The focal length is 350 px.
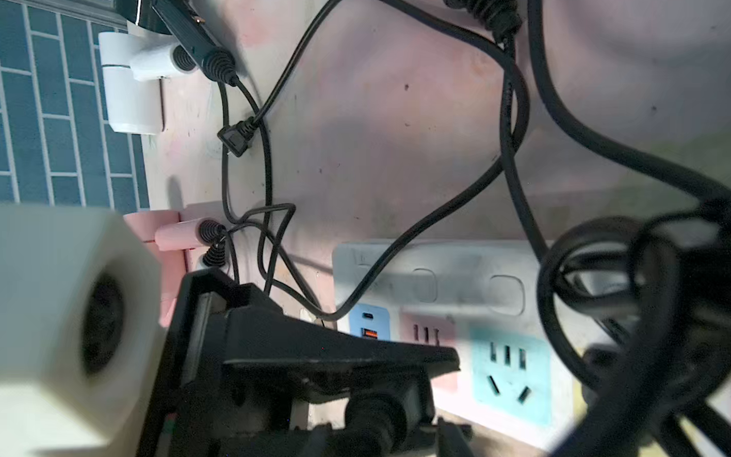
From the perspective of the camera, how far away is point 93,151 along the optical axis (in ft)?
2.116

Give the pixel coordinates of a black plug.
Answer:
(373, 416)

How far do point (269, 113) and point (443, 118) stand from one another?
7.34 inches

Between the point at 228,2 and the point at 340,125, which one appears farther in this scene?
the point at 228,2

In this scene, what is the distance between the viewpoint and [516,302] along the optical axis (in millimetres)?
139

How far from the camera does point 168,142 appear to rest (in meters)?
0.533

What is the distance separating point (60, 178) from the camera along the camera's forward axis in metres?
0.613

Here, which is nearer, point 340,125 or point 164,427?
point 164,427

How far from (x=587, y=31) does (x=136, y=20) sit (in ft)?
1.459

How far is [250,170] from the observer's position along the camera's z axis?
354mm

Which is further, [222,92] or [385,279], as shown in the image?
[222,92]

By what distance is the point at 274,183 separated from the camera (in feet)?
1.061

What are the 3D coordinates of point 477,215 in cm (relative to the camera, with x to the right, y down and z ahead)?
(5.9, -0.6, 18.0)

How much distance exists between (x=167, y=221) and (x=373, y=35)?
0.400 metres

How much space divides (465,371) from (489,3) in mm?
152

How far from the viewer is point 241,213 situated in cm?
37.8

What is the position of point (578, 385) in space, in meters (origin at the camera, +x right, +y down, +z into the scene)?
(0.079, 0.054, 0.126)

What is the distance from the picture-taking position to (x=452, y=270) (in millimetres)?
160
